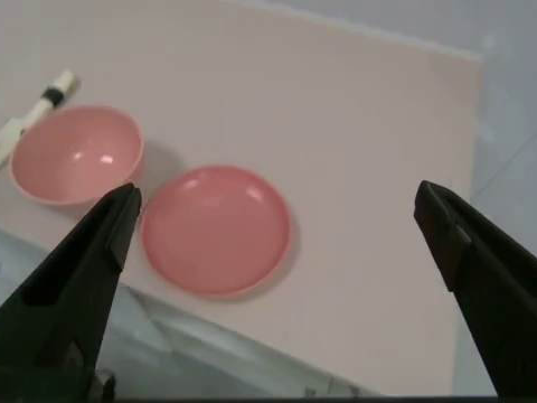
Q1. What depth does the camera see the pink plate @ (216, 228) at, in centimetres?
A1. Roughly 43.7 centimetres from the viewpoint.

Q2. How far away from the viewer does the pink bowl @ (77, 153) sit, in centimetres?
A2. 47.3 centimetres or so.

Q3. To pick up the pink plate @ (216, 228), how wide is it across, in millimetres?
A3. 170 millimetres

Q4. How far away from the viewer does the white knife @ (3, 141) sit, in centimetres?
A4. Around 50.2 centimetres.

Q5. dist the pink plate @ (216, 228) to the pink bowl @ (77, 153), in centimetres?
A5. I get 21.1 centimetres.

